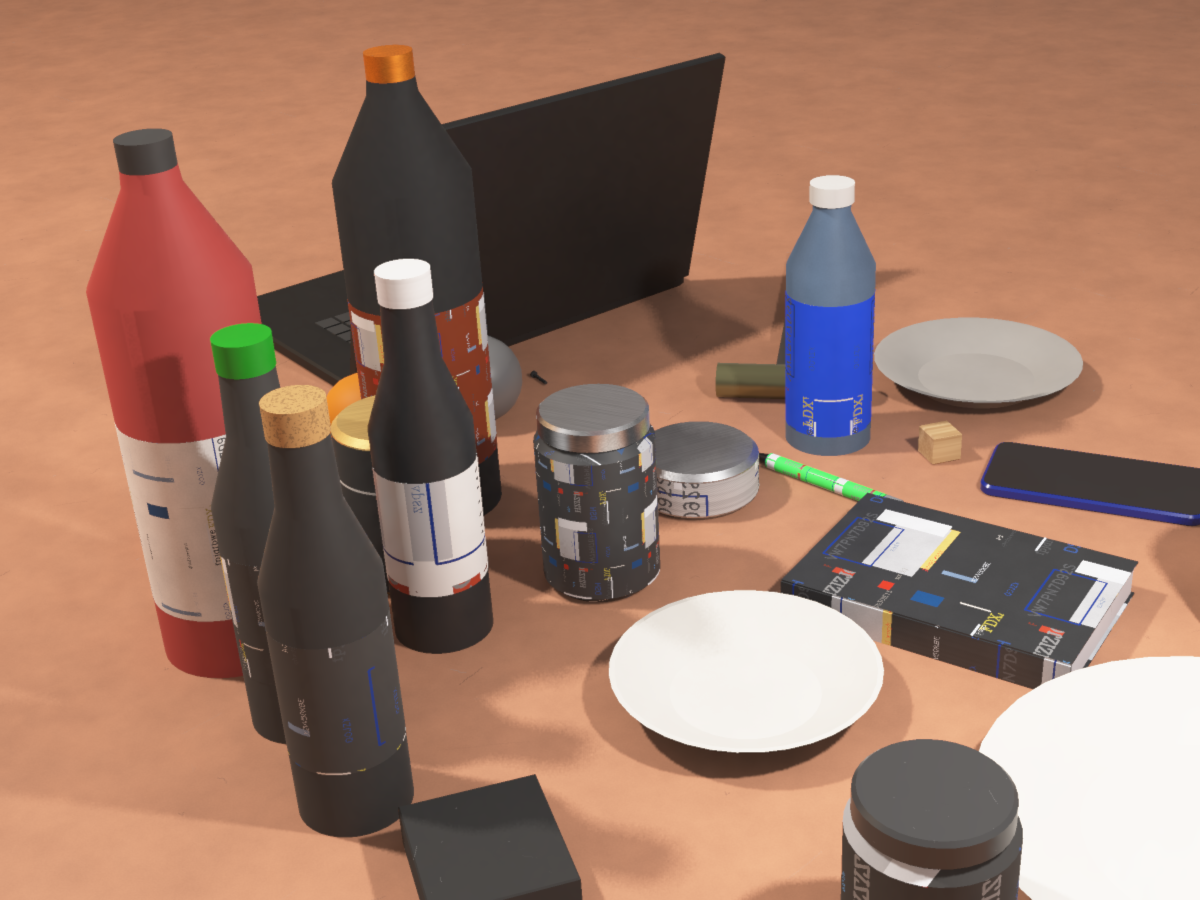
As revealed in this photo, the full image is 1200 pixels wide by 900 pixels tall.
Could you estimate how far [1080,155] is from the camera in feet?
5.53

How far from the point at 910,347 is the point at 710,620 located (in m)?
0.41

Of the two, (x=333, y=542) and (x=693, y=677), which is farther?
(x=693, y=677)

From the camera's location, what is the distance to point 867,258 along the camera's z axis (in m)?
1.06

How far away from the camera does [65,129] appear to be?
1.99m

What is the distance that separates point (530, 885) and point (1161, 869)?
29.5 centimetres

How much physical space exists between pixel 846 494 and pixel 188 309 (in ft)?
1.52

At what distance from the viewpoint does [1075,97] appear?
1880 millimetres

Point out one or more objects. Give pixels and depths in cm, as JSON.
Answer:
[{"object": "book", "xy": [966, 590], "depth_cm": 91.6}, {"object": "plate", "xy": [746, 671], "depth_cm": 88.9}]

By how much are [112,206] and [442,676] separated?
99.2 centimetres

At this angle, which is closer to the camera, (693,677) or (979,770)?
(979,770)

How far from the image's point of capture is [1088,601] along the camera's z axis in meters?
0.90

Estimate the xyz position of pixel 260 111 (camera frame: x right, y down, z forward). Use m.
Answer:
(-0.436, -0.435, 2.016)

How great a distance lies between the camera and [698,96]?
128.8 centimetres

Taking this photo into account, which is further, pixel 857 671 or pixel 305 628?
pixel 857 671

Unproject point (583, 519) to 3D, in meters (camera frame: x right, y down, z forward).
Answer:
(-0.010, 0.041, 0.933)

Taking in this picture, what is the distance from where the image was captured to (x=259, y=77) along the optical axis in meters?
2.17

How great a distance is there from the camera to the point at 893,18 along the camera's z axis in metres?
2.29
